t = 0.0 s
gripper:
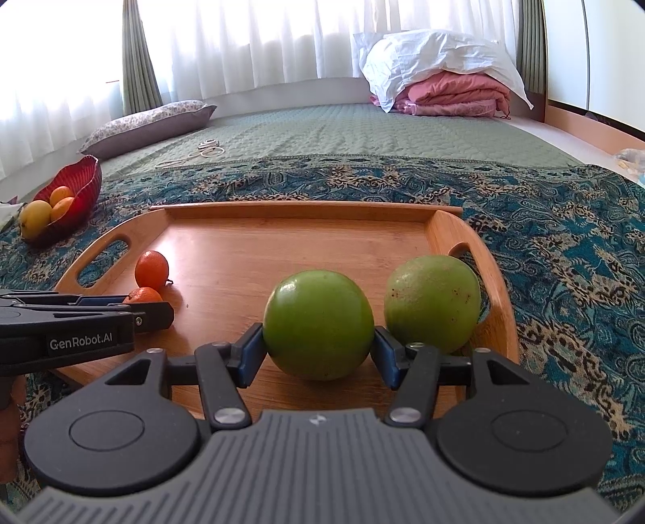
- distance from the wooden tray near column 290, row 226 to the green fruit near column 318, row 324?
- 8.2 inches
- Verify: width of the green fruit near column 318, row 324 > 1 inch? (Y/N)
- Y
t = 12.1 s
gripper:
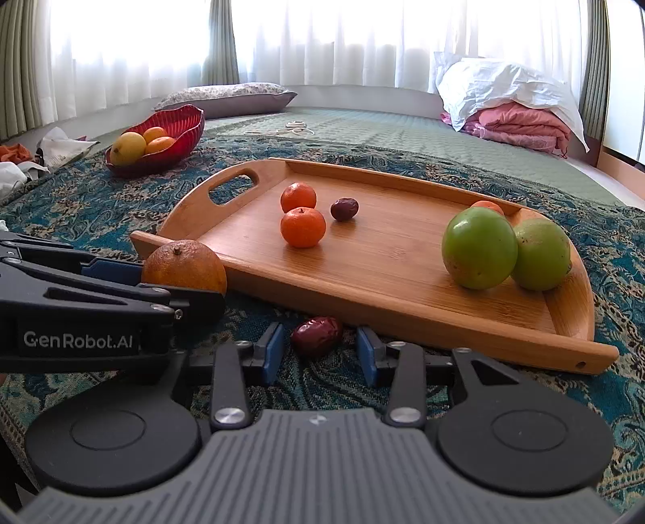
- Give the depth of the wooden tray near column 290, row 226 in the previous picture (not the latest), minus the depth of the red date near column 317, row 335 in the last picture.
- 6.0 inches
